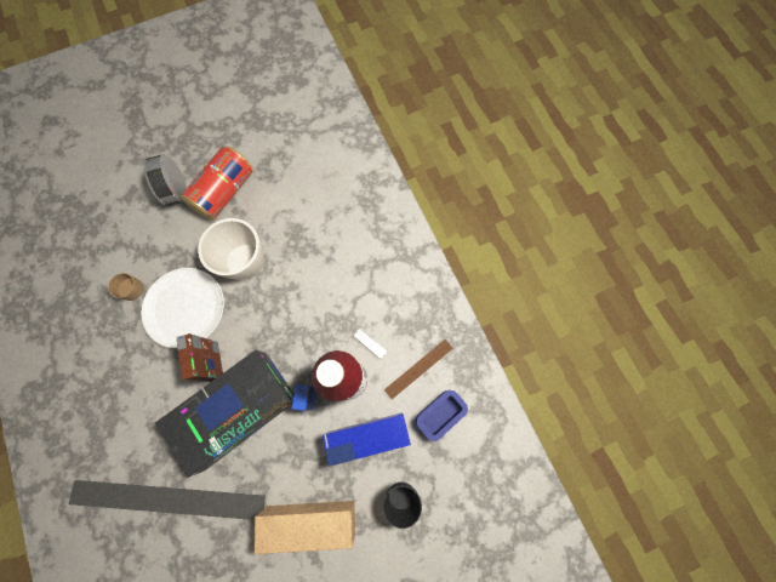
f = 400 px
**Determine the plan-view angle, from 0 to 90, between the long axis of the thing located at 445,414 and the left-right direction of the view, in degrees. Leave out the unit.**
40

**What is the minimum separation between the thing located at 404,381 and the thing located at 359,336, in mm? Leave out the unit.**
41

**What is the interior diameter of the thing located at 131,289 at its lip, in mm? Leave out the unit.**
41

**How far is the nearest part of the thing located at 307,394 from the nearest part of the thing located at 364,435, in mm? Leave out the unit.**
42

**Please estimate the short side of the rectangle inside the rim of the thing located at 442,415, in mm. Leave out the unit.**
29

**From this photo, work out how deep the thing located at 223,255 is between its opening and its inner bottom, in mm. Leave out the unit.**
72

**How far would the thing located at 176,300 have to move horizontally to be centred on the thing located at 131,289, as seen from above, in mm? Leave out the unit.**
106

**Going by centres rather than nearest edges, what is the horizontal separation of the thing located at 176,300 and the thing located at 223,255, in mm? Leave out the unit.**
128

